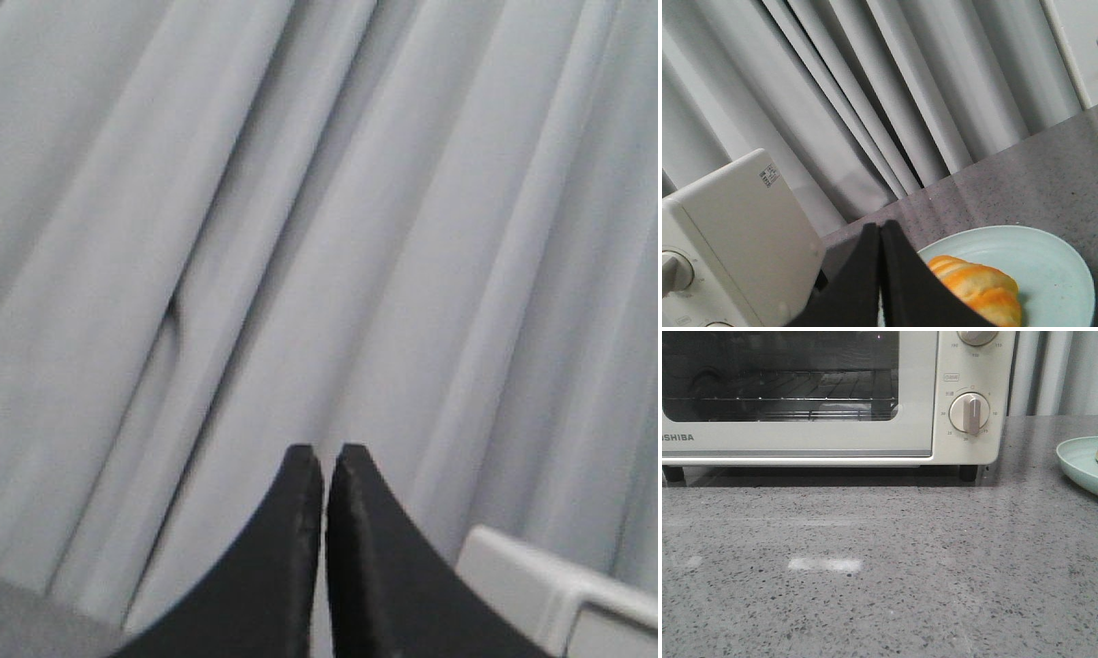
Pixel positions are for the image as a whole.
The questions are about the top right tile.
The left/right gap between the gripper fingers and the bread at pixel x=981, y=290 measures 7.4 centimeters right.
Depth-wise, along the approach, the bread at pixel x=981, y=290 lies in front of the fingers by 9.9 centimeters.
